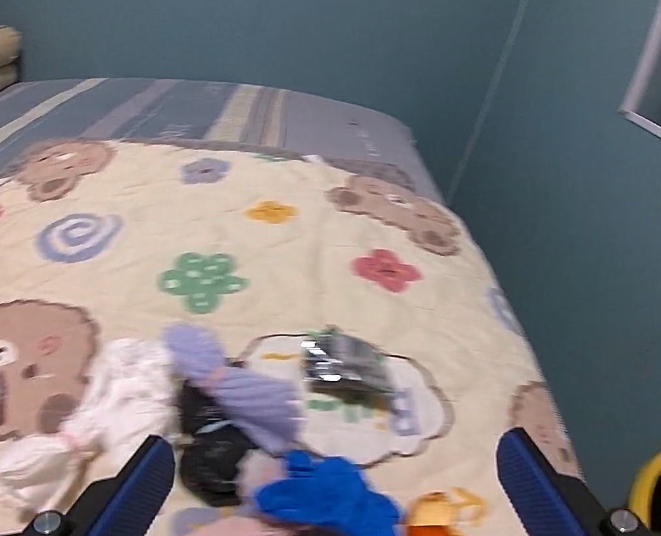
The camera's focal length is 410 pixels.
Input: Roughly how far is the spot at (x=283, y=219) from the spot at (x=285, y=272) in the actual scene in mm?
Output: 112 mm
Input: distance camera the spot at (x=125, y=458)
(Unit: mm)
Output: 236 mm
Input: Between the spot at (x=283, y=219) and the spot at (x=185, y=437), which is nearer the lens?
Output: the spot at (x=185, y=437)
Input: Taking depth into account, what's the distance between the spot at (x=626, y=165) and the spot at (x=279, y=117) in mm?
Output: 940 mm
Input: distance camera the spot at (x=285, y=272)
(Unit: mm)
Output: 468 mm
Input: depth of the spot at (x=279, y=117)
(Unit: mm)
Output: 1137 mm
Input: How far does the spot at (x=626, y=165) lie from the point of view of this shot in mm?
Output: 734 mm
